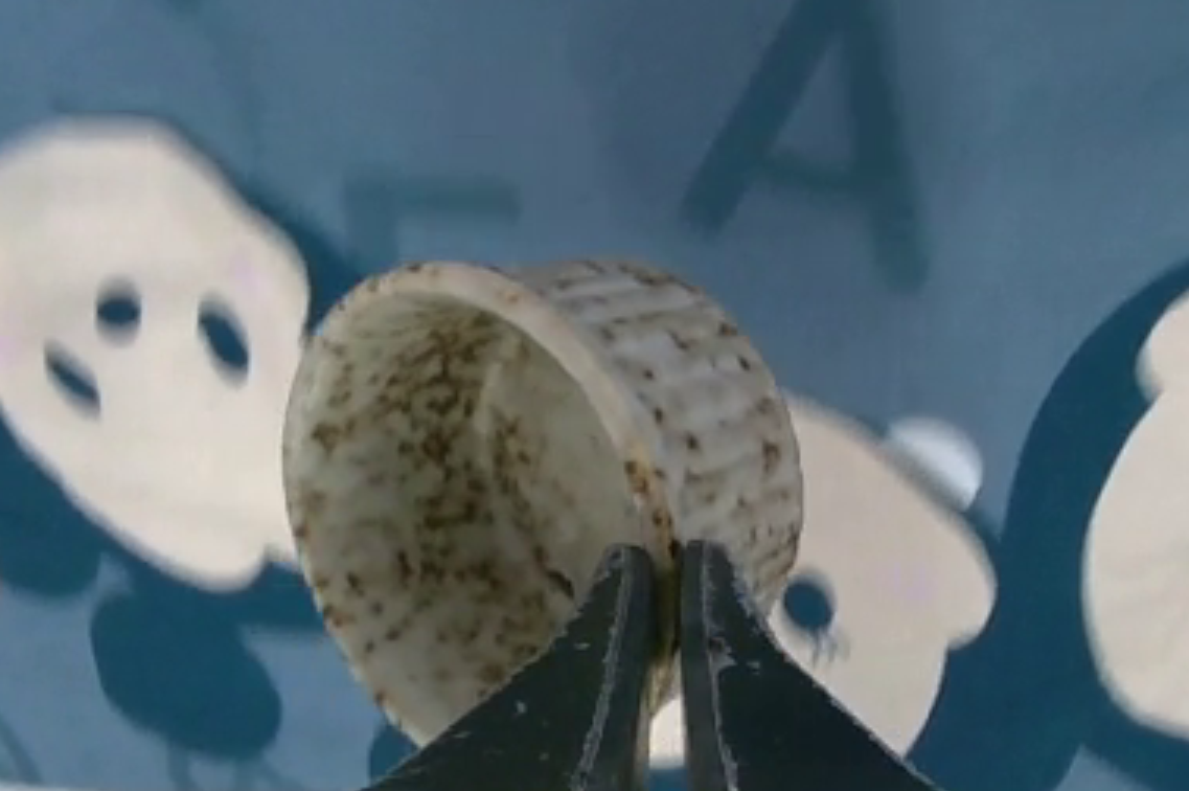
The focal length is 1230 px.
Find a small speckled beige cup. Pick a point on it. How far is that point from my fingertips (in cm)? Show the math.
Where the fingertips would meet: at (668, 563), depth ≈ 14.9 cm
Small speckled beige cup: at (538, 484), depth ≈ 19.6 cm
Ahead = object depth - fingertip depth = 19.6 - 14.9 = 4.7 cm
Right of the fingertips ≈ -2.2 cm
Down from the fingertips ≈ -0.6 cm
Straight-line distance = sqrt(ahead^2 + right^2 + down^2) = sqrt(4.7^2 + (-2.2)^2 + (-0.6)^2) = 5.2 cm
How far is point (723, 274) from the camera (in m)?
0.257
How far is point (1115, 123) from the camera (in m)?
0.218
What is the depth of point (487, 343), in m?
0.187
